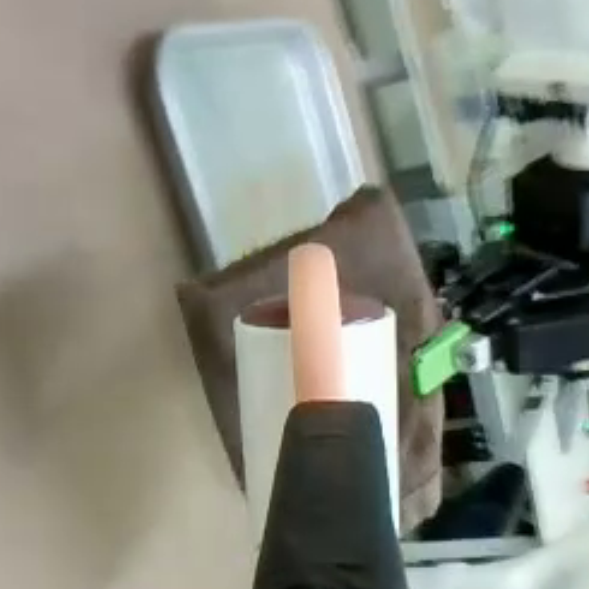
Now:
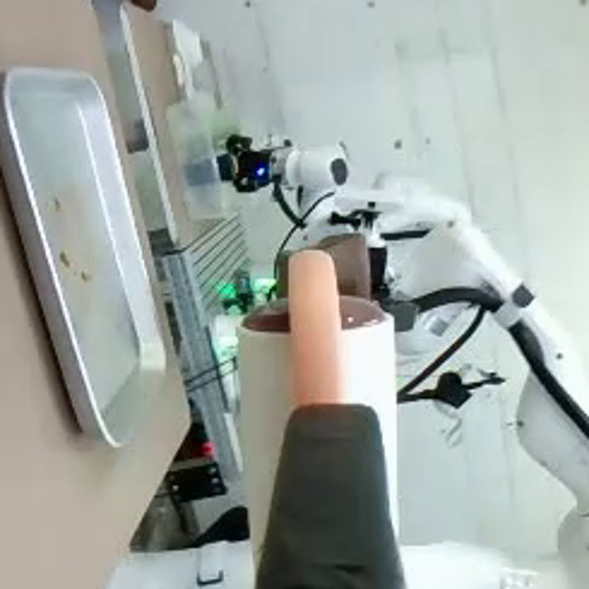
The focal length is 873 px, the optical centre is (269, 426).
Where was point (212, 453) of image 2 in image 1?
[477, 414]
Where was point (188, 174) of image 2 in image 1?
[455, 108]
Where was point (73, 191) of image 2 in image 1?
[280, 165]
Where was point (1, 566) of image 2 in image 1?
out of view
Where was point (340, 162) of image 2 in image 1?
out of view
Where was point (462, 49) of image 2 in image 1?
out of view
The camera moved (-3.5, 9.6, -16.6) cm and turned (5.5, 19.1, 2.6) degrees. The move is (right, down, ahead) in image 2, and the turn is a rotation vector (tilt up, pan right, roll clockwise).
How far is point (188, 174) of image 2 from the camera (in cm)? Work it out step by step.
Same point in image 1: (455, 108)
Lens distortion: too large to triangulate
Estimated depth ~ 215.5 cm
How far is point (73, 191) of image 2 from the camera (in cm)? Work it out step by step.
Same point in image 1: (280, 165)
Lens distortion: too large to triangulate
Estimated depth ~ 86.7 cm
